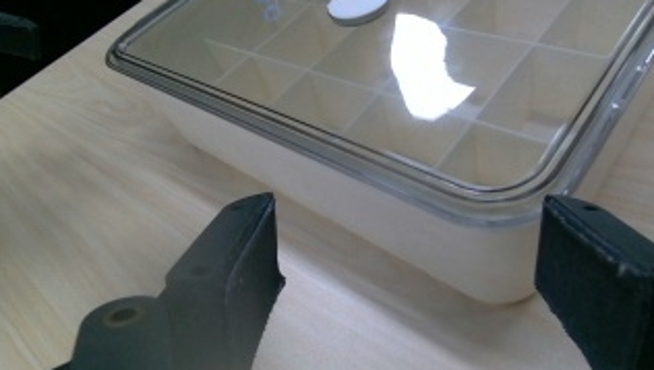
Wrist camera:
Of pixel 441,360 and pixel 568,65, the camera is farther from pixel 568,65.
The distance between the camera and pixel 468,63 comes out to twenty-seven centimetres.
The picture puts pixel 133,340 at a depth of six centimetres.
